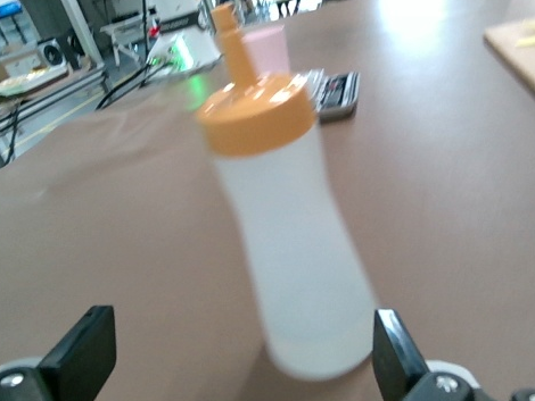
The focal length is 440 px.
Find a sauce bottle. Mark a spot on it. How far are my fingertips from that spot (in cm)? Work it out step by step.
Where the fingertips would meet: at (248, 317), depth: about 16.4 cm
Sauce bottle: at (280, 236), depth: about 20.5 cm
Ahead = object depth - fingertip depth = 20.5 - 16.4 = 4.1 cm
Right of the fingertips: about 1.2 cm
Down from the fingertips: about -2.3 cm
Straight-line distance = sqrt(ahead^2 + right^2 + down^2) = sqrt(4.1^2 + 1.2^2 + (-2.3)^2) = 4.9 cm
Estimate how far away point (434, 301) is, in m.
0.268
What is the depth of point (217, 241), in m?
0.396
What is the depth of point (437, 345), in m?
0.239
